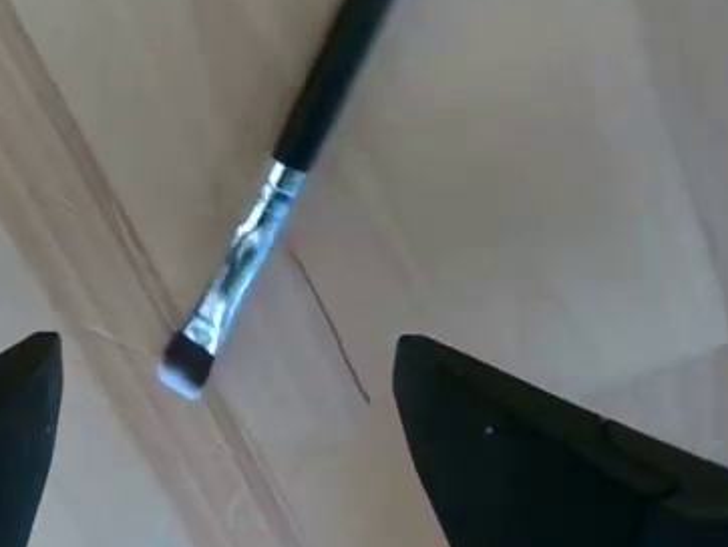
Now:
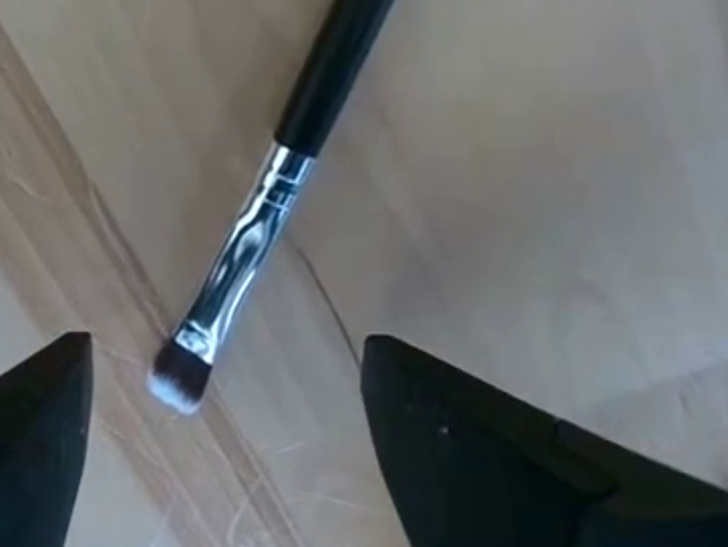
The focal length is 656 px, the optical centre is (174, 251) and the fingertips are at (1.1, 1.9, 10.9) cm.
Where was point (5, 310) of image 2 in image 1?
[34, 306]
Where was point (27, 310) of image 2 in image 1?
[53, 306]
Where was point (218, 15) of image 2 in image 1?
[224, 44]
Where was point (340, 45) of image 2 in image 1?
[333, 70]
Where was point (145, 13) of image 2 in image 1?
[158, 40]
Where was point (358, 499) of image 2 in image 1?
[347, 485]
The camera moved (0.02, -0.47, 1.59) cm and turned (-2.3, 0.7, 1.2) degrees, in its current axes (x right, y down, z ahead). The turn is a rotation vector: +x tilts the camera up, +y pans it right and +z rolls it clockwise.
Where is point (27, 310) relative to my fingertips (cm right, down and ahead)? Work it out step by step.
Same point in image 1: (53, 306)
Lens distortion: small
Without the rotation = (53, 306) rotated by (2.3, -0.7, -1.2) degrees = (46, 282)
Parallax in y = 282 - 310 = -28 px
Pixels from centre = 282 - 251 = 31 px
Depth = (focal length * move down - pixels from centre * move ahead) / parallax = (656 * (-0.47) - 31 * 1.59) / (-28) = (-308.32 - 49.29) / (-28) = -357.61 / (-28) = 12.8 cm
Right of the camera = (x - centre x) * depth / focal length = (27 - 174) * 12.8 / 656 = -2.9 cm
Down from the camera = (y - centre y) * depth / focal length = (310 - 251) * 12.8 / 656 = 1.2 cm
From the fingertips = (right, down, depth) - fingertips = (-2.9, 1.2, 12.8) - (1.1, 1.9, 10.9) = (-4.0, -0.7, 1.9) cm
If I closed now, would that point be between the fingertips? no
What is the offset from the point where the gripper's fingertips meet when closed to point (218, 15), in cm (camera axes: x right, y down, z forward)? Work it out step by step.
Same point in image 1: (224, 44)
Lens distortion: small
Without the rotation = (224, 44) rotated by (2.3, -0.7, -1.2) degrees = (212, 14)
Parallax in x = 212 - 218 = -6 px, too small to triangulate
Depth ~ 9.9 cm
Right of the camera = (x - centre x) * depth / focal length = (218 - 174) * 9.9 / 656 = 0.7 cm
Down from the camera = (y - centre y) * depth / focal length = (15 - 251) * 9.9 / 656 = -3.6 cm
From the fingertips = (right, down, depth) - fingertips = (0.7, -3.6, 9.9) - (1.1, 1.9, 10.9) = (-0.4, -5.5, -1.0) cm
If I closed now, would that point be between the fingertips? no
